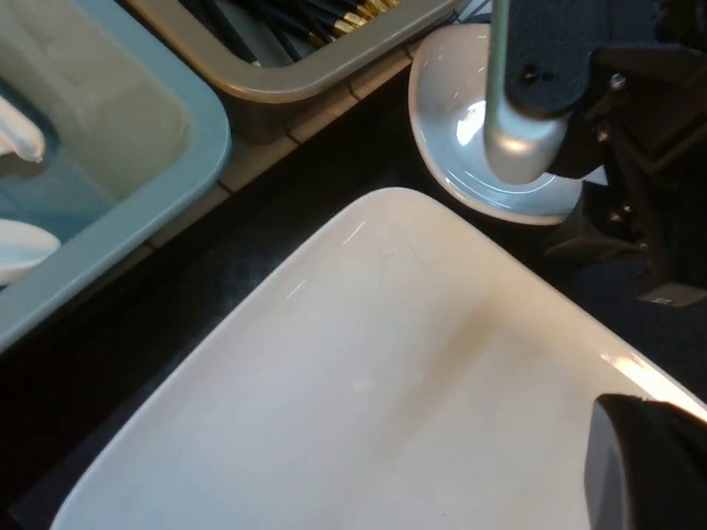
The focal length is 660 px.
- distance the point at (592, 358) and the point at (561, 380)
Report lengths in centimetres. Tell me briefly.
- Somewhere around 2.0 cm.
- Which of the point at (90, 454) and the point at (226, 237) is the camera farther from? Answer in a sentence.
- The more distant is the point at (226, 237).
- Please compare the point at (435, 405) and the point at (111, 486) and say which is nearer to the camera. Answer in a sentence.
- The nearer one is the point at (111, 486).
